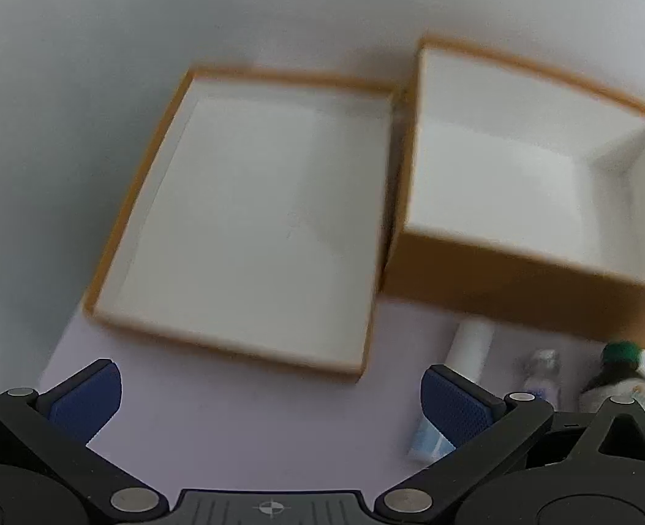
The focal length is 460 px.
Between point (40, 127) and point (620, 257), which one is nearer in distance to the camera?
point (620, 257)

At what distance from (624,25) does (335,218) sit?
0.373 m

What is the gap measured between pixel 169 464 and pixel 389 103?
1.387 feet

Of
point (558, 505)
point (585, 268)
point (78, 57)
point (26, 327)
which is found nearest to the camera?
point (558, 505)

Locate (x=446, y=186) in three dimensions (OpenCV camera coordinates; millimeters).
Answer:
(129, -78, 457)

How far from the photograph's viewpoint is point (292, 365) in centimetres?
37.1

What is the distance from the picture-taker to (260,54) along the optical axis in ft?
1.793

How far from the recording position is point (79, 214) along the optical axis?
3.007 feet

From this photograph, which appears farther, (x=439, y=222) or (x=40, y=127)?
(x=40, y=127)

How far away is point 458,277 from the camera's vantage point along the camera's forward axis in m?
0.352

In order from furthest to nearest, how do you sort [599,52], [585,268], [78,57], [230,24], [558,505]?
[78,57] → [230,24] → [599,52] → [585,268] → [558,505]

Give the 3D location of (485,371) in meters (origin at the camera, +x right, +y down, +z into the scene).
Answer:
(0.143, 0.094, 0.374)

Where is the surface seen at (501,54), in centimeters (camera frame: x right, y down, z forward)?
(18.7, -20.7, 40.6)

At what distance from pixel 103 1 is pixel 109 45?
0.287 feet

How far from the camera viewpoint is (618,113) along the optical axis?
1.342ft

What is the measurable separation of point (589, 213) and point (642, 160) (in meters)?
0.110

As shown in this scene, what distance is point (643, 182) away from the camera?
17.45 inches

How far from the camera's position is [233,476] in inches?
12.91

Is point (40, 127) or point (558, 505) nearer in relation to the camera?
point (558, 505)

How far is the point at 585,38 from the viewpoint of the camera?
14.98 inches

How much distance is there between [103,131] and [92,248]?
31.5 cm

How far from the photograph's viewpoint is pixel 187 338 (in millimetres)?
363

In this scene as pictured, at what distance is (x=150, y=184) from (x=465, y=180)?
0.324 metres
